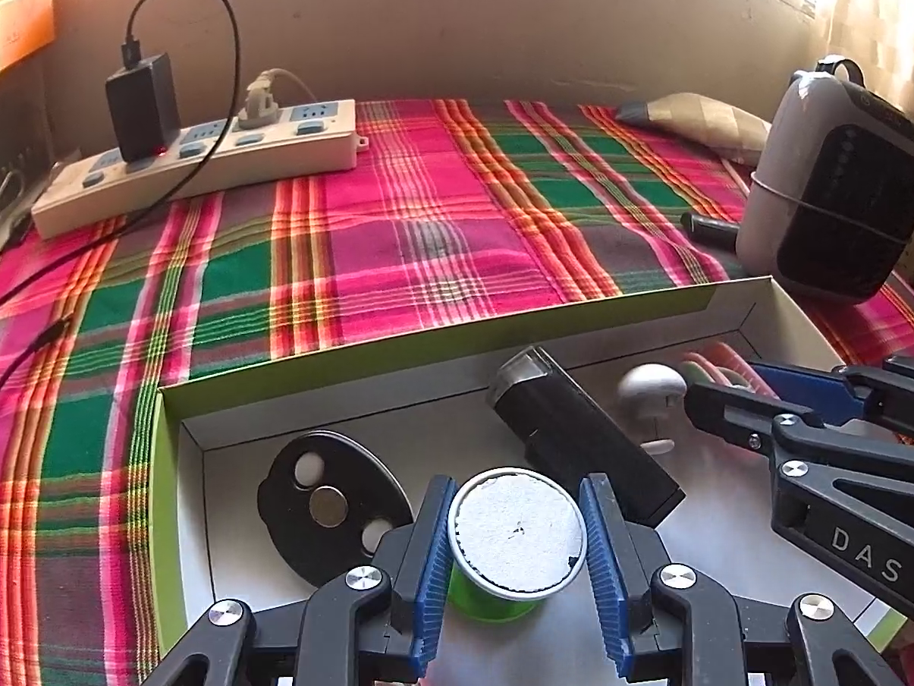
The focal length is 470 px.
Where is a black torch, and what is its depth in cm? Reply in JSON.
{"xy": [579, 438], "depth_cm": 13.0}
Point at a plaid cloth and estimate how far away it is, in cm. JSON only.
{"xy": [397, 233], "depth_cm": 21.6}
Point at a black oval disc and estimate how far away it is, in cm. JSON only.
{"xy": [332, 506], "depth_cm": 10.6}
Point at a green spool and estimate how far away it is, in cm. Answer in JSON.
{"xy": [516, 540], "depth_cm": 10.2}
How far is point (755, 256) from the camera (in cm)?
23.1
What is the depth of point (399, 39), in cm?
36.1
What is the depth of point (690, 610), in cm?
6.8
